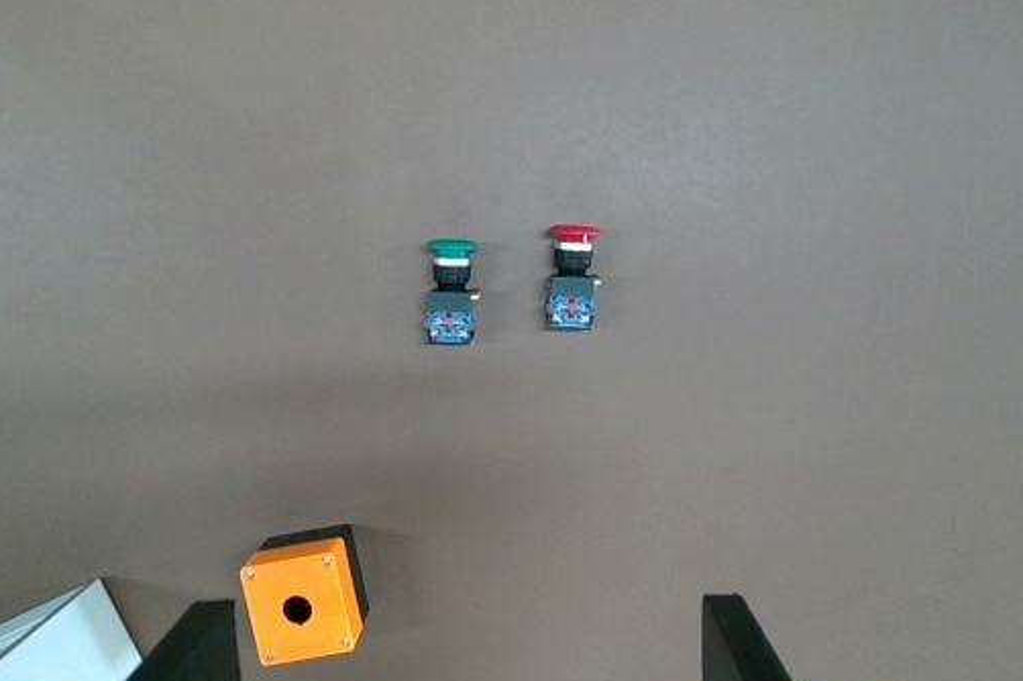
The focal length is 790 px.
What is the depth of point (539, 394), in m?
0.632
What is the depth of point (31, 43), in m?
0.603
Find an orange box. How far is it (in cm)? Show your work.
Pixel: (302, 584)
Edges: (293, 535), (316, 657)
Size in the image = sqrt((316 - 293)**2 + (657 - 535)**2) = 124 px
Physical size ~ 9.4 cm
Depth = focal length * physical size / size in the image = 790 * 9.4 / 124 = 59.9 cm
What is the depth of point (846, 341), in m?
0.626
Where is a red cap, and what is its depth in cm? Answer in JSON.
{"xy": [569, 233], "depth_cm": 59.4}
